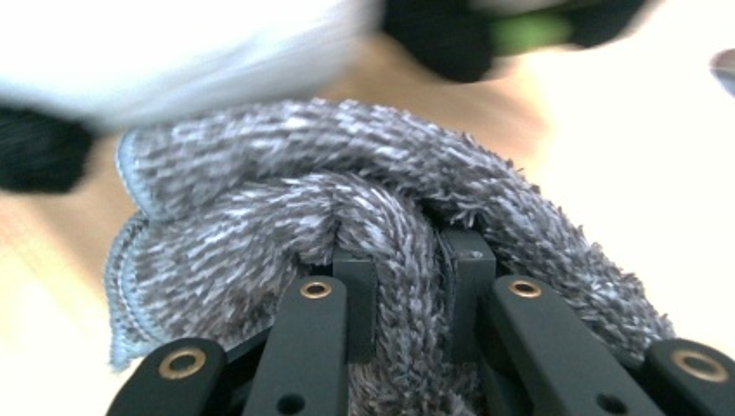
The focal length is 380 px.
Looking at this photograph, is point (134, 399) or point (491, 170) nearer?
point (134, 399)

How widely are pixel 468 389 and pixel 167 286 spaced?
0.07m

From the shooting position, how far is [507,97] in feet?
0.70

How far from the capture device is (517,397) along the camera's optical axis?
0.06 m

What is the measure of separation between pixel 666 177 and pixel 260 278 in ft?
0.68

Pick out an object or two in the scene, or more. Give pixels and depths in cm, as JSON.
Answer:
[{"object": "grey cloth", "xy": [347, 217], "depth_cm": 8.0}]

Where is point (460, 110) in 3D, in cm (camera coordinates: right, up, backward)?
(5.3, 5.5, -21.1)

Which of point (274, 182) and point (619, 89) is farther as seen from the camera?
point (619, 89)

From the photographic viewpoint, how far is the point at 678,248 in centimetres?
17.1

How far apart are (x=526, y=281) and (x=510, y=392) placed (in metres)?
0.02

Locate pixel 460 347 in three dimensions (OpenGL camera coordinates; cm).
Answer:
(1.9, -2.9, -7.8)

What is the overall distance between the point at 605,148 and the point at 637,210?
0.122 ft

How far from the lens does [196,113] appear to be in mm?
82

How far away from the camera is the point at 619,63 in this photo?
0.743ft

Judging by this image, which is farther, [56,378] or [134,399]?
[56,378]

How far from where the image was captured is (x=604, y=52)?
0.23m

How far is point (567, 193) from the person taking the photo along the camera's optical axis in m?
0.18

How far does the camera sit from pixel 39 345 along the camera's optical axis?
0.513 ft
